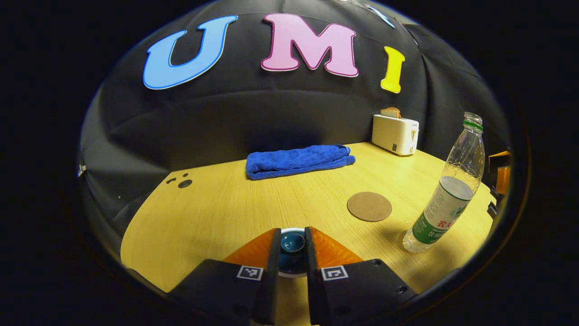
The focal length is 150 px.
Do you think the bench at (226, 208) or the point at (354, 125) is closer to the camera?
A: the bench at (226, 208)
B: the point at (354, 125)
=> A
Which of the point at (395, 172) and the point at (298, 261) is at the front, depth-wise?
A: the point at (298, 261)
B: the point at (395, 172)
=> A
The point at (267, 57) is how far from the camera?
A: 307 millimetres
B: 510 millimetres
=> A
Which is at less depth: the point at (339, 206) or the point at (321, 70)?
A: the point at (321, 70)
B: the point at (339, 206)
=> B
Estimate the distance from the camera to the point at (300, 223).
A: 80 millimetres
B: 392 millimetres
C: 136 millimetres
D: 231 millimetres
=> D
